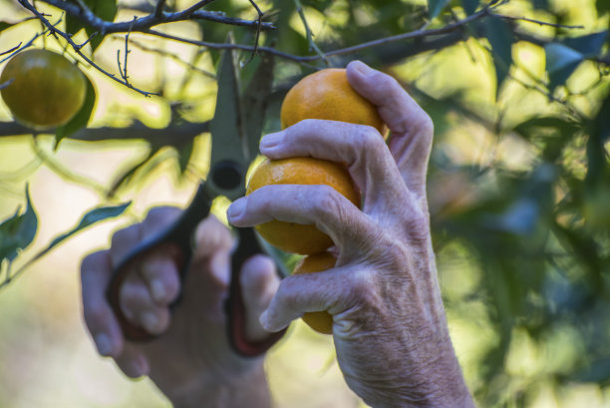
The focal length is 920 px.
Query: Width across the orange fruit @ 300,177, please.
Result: Width-wise, the orange fruit @ 300,177 comes in at 6.3 centimeters.
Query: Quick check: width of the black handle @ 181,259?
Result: To fit around the black handle @ 181,259, the fingers should spread 11.2 centimeters.
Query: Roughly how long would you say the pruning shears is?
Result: Based on the photo, the length of the pruning shears is estimated at 20.5 centimeters.
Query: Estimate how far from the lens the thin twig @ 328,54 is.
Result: The thin twig @ 328,54 sits 55.2 centimeters from the camera.
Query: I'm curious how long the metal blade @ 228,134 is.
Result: The real-world length of the metal blade @ 228,134 comes to approximately 10.9 centimeters.
